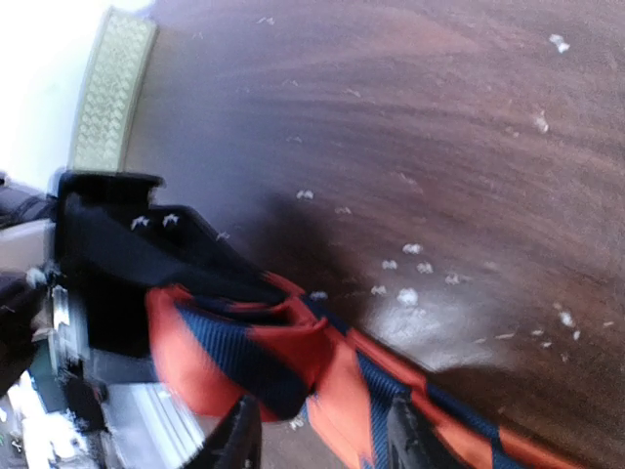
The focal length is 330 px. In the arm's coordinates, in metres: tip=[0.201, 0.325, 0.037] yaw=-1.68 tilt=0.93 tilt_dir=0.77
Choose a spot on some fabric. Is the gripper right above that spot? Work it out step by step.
Fabric: at (289, 354)
Where the gripper would land: (359, 395)
Gap right in the image: about -0.016 m
Gap up in the image: about 0.015 m
Image right, in the arm's axes = (cos(yaw), sin(yaw)) = (cos(-1.68), sin(-1.68)) = (-0.109, -0.994)
Image up, in the arm's axes = (-sin(yaw), cos(yaw)) = (0.994, -0.109)
Move = gap right * image right + gap up * image up = -0.016 * (-0.109, -0.994) + 0.015 * (0.994, -0.109) = (0.017, 0.014) m
Target = tip + move = (0.201, 0.325) + (0.017, 0.014) = (0.218, 0.339) m
Length of the move = sqrt(0.017^2 + 0.014^2) = 0.022 m
Lined up (within 0.02 m)? 0.022 >= 0.02, so no
